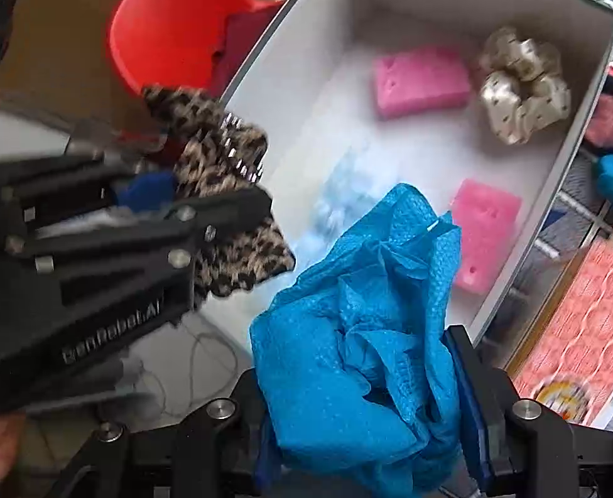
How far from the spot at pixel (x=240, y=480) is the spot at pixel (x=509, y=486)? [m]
0.054 m
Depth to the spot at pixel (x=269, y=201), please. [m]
0.170 m
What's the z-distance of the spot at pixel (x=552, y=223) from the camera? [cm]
23.7 cm
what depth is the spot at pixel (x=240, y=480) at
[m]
0.069 m
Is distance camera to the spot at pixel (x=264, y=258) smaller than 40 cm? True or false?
true
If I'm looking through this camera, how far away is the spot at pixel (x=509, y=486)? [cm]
5.9 cm
